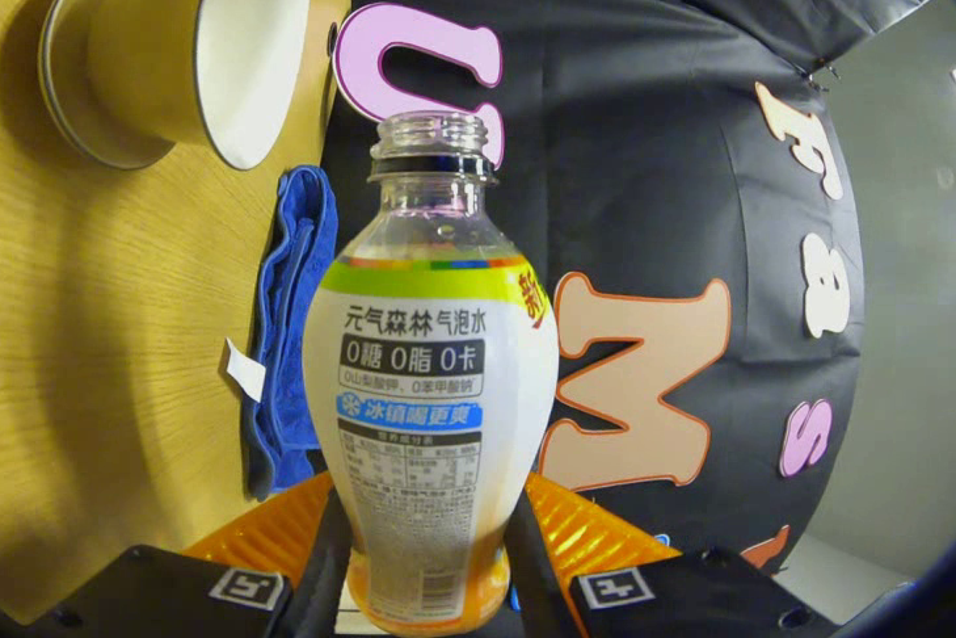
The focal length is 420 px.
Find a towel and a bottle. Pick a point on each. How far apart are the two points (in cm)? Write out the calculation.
Towel: pixel (279, 435), depth ≈ 31.4 cm
Bottle: pixel (430, 323), depth ≈ 7.5 cm
Offset across the image ≈ 18.7 cm
Depth offset = 31.4 - 7.5 = 23.9 cm
Distance = sqrt(offset across the image^2 + depth offset^2) = sqrt(18.7^2 + 23.9^2) = 30.3 cm
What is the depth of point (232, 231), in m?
0.295
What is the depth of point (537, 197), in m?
0.611
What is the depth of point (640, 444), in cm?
54.4
